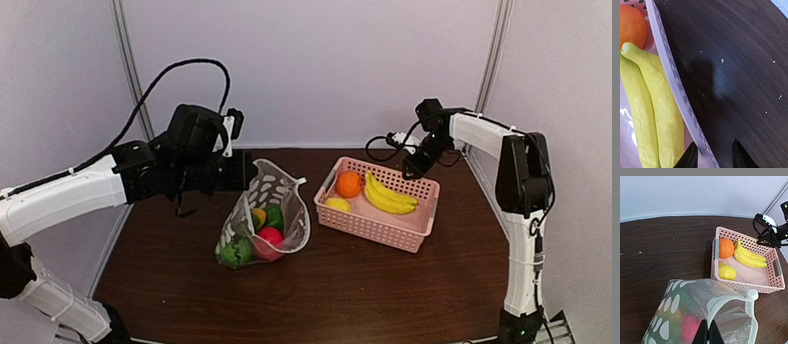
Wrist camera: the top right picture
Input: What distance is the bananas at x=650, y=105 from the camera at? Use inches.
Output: Close to 4.0 in.
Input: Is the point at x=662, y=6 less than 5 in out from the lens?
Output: No.
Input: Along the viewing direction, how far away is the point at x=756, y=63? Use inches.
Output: Maybe 6.5 in.
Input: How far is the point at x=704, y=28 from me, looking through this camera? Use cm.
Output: Somewhere near 16.2 cm.
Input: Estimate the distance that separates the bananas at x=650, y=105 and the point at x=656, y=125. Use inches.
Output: My estimate is 0.8 in.
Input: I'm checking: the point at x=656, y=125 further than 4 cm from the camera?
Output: Yes.
